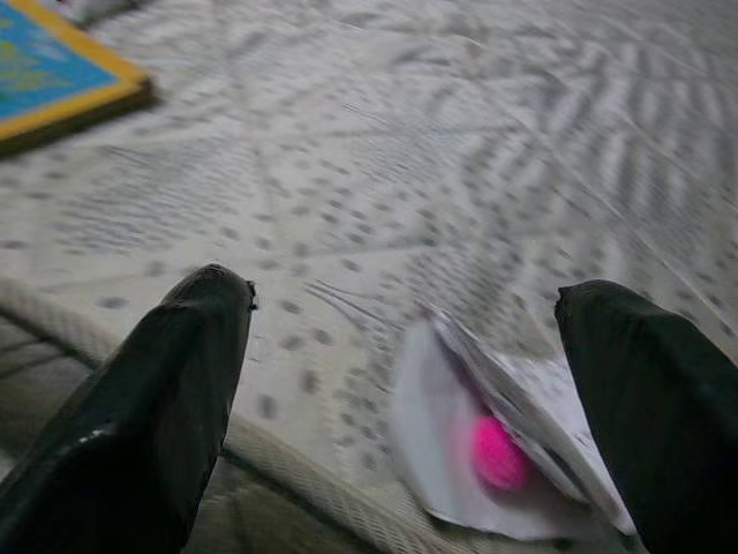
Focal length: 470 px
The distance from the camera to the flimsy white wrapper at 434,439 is 153 mm.
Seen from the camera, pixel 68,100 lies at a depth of 250 mm.
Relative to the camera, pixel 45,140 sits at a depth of 238 mm.
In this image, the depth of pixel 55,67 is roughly 267 mm.
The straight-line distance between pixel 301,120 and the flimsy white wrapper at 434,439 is 213 mm.
